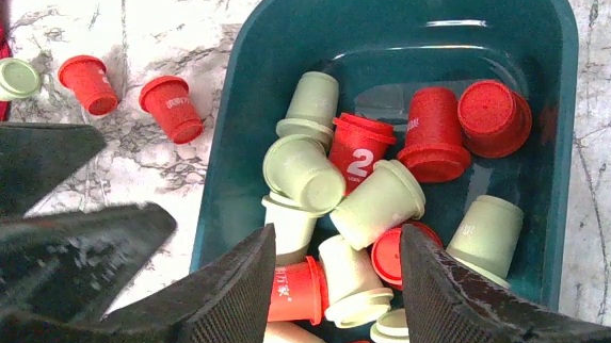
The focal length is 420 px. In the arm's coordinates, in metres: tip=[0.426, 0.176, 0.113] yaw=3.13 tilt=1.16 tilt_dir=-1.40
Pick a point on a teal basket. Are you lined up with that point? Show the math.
Teal basket: pixel (397, 26)
Where the gripper would land, going straight down: (376, 251)
Gap right in the image ≈ 0.011 m
Gap up in the image ≈ 0.128 m
Image right, in the arm's axes = (cos(yaw), sin(yaw)) = (cos(3.13), sin(3.13)) = (-1.000, 0.012)
Image up, in the arm's axes = (-sin(yaw), cos(yaw)) = (-0.012, -1.000)
Move = gap right × image right + gap up × image up = 0.011 × (-1.000, 0.012) + 0.128 × (-0.012, -1.000) = (-0.013, -0.128) m
Target = tip + move = (0.426, 0.176) + (-0.013, -0.128) = (0.413, 0.048) m
Length of the move = √((-0.013)² + (-0.128)²) = 0.129 m
Lined up (within 0.02 m)? 0.129 ≥ 0.02, so no
